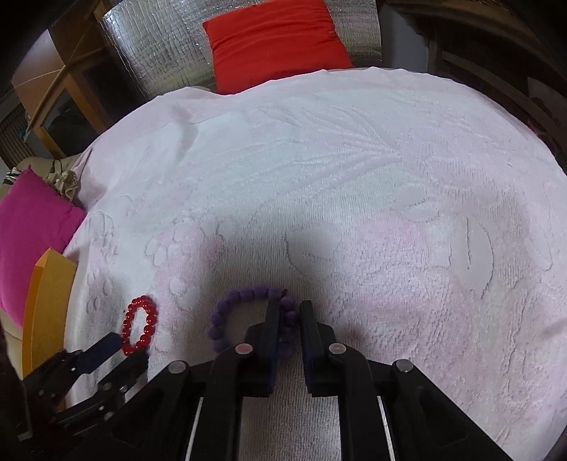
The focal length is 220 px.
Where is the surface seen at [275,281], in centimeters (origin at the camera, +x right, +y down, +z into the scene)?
(-0.7, 2.0, 13.7)

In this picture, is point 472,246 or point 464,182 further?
point 464,182

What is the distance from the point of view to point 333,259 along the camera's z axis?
0.13 meters

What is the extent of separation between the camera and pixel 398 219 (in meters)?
0.13

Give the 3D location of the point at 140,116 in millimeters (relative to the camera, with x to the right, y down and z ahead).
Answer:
(-351, -318, 360)

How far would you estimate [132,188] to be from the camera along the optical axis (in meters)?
0.29

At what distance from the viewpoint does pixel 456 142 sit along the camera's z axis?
0.16m

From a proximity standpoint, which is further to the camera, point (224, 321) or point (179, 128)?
point (179, 128)

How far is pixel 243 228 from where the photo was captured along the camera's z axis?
16.1 cm

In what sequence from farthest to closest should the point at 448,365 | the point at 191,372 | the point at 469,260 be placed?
the point at 469,260 > the point at 448,365 > the point at 191,372

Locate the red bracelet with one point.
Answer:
[138, 326]

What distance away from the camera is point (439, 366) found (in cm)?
8.6

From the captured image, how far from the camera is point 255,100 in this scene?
0.31m

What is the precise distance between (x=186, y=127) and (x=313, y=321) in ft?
1.25

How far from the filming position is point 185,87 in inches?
15.68

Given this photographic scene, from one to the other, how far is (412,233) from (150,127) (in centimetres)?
49.4

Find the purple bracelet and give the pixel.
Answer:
[239, 298]

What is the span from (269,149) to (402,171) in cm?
13.4

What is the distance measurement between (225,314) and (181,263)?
0.210 ft
